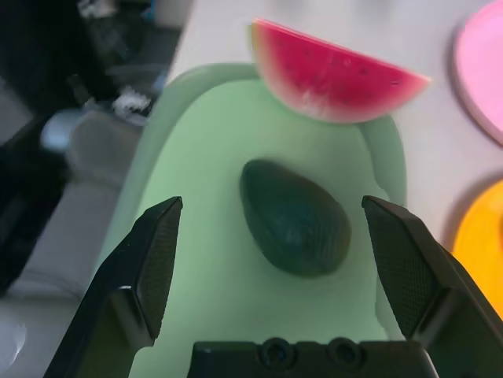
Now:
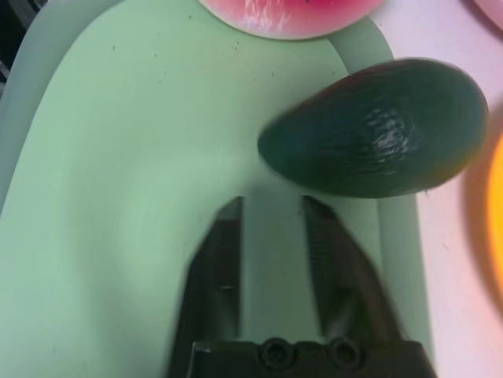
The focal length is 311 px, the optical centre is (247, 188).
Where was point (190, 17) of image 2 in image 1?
[263, 99]
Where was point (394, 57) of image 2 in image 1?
[403, 142]
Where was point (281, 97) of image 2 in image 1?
[320, 162]
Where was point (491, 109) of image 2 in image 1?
[469, 187]
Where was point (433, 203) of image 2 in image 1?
hidden
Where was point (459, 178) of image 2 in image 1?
[439, 234]
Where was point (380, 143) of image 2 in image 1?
moved
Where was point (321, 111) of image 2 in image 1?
moved
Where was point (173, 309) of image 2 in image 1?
[234, 295]
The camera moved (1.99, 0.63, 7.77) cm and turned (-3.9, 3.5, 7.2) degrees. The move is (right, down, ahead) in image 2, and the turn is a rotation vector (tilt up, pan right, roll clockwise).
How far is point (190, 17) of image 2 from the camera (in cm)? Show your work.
Match in image 1: (263, 99)
Lens distortion: small
With the camera's turn undone = (263, 99) rotated by (3.9, -3.5, -7.2) degrees = (231, 76)
Shift in y = 76 - 17 = 59 px
Pixels from centre = 76 - 188 = -112 px
Depth = (focal length × move down - pixels from centre × move ahead) / shift = (311 × 0.63 - (-112) × 7.77) / 59 = (195.93 - (-870.24)) / 59 = 1066.17 / 59 = 18.1 cm
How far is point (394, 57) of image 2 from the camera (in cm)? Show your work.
Match in image 1: (403, 142)
Lens distortion: small
With the camera's turn undone = (403, 142) rotated by (3.9, -3.5, -7.2) degrees = (374, 104)
Shift in y = 104 - 57 = 47 px
Pixels from centre = 104 - 188 = -84 px
Depth = (focal length × move down - pixels from centre × move ahead) / shift = (311 × 0.63 - (-84) × 7.77) / 47 = (195.93 - (-652.68)) / 47 = 848.61 / 47 = 18.1 cm
